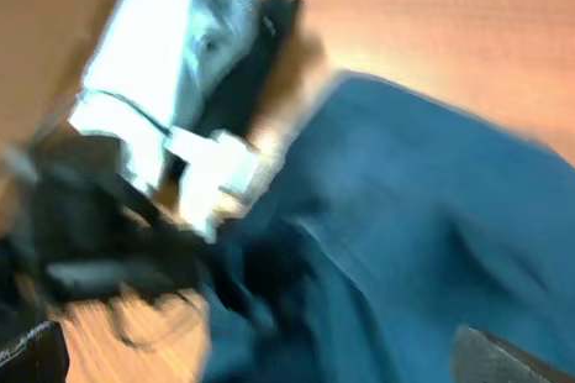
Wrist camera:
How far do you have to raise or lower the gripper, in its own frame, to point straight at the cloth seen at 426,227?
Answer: Down 7.6 centimeters
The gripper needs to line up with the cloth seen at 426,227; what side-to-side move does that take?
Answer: Right 11.9 centimeters
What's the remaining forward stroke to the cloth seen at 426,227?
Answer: 19.5 centimeters
